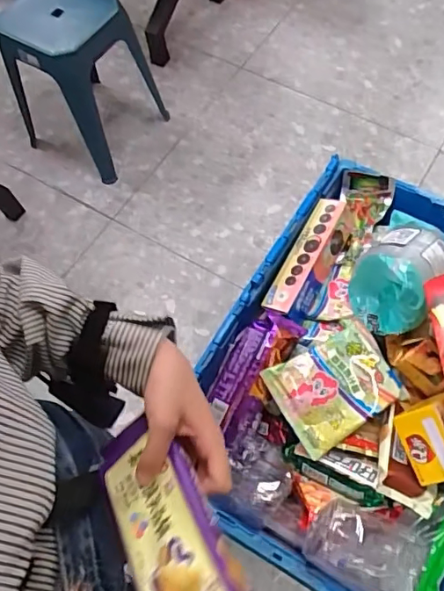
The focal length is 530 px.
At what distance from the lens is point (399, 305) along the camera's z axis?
694 millimetres

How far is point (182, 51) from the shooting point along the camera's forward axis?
193.7cm

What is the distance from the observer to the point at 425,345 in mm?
703

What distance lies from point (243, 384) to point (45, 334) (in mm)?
336

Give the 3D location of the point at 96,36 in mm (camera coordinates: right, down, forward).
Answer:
(-327, -675, 1403)

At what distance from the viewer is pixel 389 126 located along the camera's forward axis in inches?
69.02

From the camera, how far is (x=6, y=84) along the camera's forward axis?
1862 millimetres

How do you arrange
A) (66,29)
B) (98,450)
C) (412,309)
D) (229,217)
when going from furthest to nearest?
(229,217) > (66,29) > (412,309) > (98,450)

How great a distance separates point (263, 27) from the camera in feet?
6.201

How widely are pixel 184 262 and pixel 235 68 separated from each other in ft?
2.558

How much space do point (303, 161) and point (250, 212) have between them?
0.260 metres

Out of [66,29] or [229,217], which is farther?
[229,217]

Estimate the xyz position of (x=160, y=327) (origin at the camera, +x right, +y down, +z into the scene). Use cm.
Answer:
(-5.5, 2.9, 48.5)

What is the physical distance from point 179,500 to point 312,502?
312 mm

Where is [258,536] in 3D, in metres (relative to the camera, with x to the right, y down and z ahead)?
(0.043, 0.287, 0.637)

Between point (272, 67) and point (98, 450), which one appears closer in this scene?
point (98, 450)

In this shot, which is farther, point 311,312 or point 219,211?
point 219,211

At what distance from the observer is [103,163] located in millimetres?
1683

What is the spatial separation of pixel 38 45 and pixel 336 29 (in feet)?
3.639

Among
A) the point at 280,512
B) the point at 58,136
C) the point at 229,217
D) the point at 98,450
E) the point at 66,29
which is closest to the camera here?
the point at 98,450

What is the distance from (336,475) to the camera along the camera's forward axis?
681 millimetres

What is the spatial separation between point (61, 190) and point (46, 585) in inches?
58.13

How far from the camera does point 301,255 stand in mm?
793
